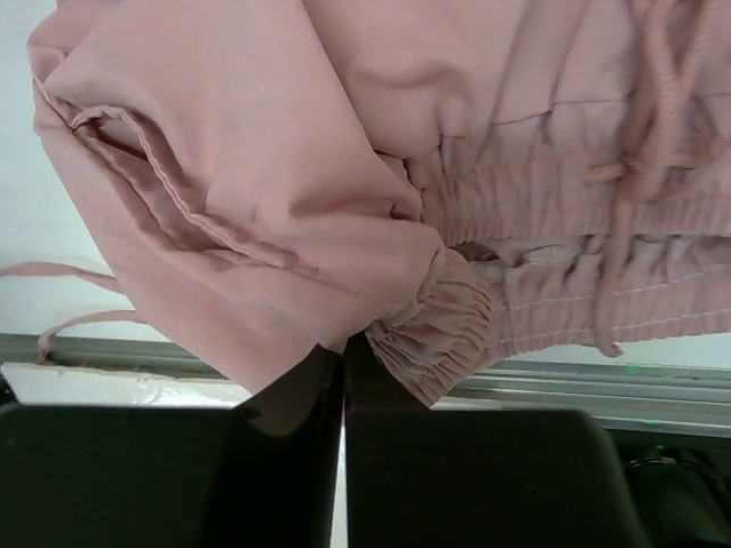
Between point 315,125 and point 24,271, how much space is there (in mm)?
297

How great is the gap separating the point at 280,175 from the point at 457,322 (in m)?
0.083

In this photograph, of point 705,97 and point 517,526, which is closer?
point 517,526

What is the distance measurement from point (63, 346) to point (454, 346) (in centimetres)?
33.5

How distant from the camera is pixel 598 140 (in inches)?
7.37

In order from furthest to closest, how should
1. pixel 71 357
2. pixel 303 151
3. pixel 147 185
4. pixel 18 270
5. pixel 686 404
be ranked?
pixel 71 357, pixel 18 270, pixel 686 404, pixel 147 185, pixel 303 151

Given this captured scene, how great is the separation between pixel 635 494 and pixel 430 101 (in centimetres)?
25.0

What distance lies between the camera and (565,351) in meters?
0.267

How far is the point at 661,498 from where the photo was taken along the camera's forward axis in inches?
9.84

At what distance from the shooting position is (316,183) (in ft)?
0.472

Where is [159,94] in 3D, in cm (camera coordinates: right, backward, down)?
(-7.3, -15.8, -6.4)

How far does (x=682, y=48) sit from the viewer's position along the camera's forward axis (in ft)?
0.543

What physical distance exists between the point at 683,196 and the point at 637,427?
0.169 m

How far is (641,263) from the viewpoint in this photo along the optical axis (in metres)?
0.205

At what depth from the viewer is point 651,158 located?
6.91 inches

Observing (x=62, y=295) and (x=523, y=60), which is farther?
(x=62, y=295)

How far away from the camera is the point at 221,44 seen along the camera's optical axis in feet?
0.493

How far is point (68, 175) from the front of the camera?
0.175 m

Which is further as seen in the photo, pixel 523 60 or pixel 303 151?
pixel 523 60

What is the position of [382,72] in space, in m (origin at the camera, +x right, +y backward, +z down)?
(0.007, -0.177, -0.079)

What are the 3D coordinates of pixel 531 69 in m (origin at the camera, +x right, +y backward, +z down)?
(0.067, -0.180, -0.083)

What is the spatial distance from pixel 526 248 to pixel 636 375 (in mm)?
127

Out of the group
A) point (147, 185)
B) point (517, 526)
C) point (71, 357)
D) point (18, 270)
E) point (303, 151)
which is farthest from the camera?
point (71, 357)
